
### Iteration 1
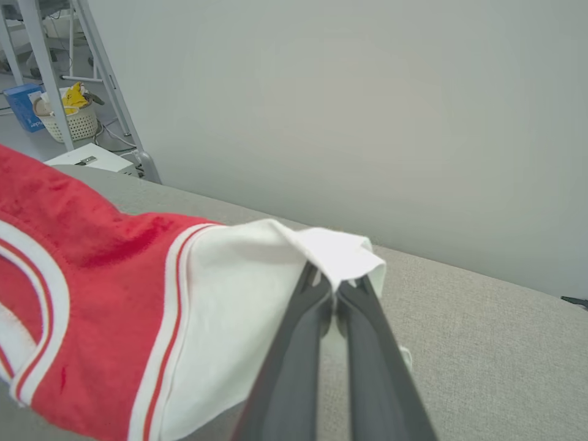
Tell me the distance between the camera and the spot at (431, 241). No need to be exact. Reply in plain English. The camera is separated from the spot at (431, 241) by 623 mm.

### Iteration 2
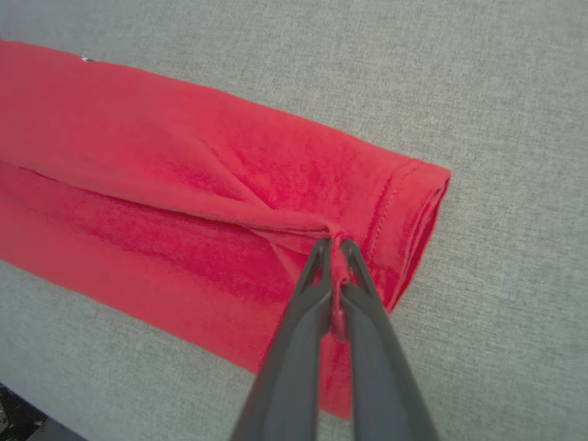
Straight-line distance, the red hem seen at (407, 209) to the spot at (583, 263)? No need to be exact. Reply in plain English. Taking depth into account, the red hem seen at (407, 209) and the spot at (583, 263) are 83 mm apart.
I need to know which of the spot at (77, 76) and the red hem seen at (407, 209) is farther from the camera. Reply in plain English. Comparing the red hem seen at (407, 209) and the spot at (77, 76), the more distant object is the spot at (77, 76).
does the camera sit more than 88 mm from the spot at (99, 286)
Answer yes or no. Yes

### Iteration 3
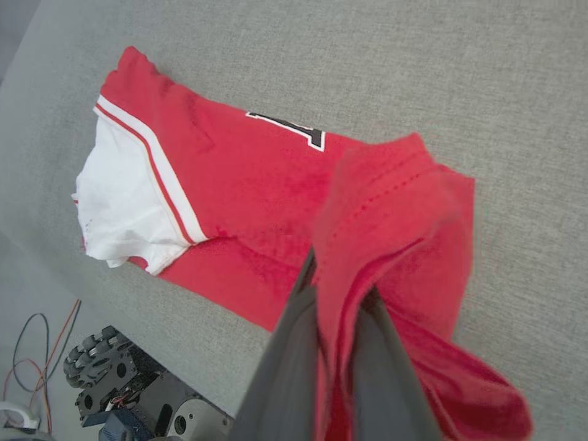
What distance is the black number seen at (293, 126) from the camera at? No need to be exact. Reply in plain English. The depth of the black number seen at (293, 126) is 209 mm.

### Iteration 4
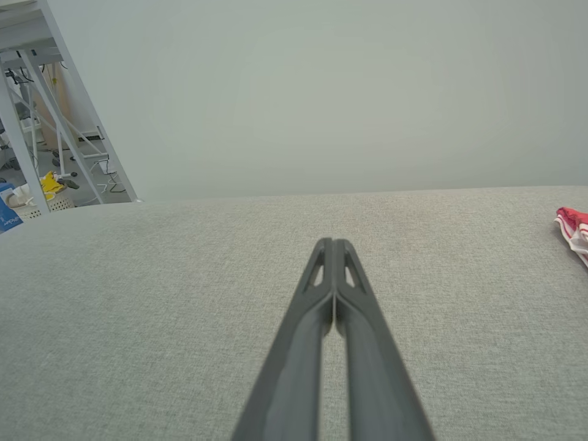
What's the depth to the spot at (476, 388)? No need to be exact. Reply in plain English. In this image, the depth of the spot at (476, 388) is roughly 183 mm.
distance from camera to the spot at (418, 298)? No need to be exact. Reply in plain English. The spot at (418, 298) lies at roughly 250 mm from the camera.
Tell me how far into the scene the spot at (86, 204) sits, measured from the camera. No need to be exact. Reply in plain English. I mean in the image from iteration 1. Relative to the camera, the spot at (86, 204) sits at a depth of 184 mm.
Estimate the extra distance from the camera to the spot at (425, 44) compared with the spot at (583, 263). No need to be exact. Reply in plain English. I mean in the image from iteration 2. Compared with the spot at (583, 263), the spot at (425, 44) is farther from the lens by 42 mm.
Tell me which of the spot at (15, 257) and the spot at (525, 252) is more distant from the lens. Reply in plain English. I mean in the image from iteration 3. Given the spot at (15, 257) and the spot at (525, 252), the farther one from the lens is the spot at (15, 257).
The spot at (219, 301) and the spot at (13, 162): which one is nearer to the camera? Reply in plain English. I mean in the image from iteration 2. Between the spot at (219, 301) and the spot at (13, 162), the one that comes first in depth is the spot at (219, 301).
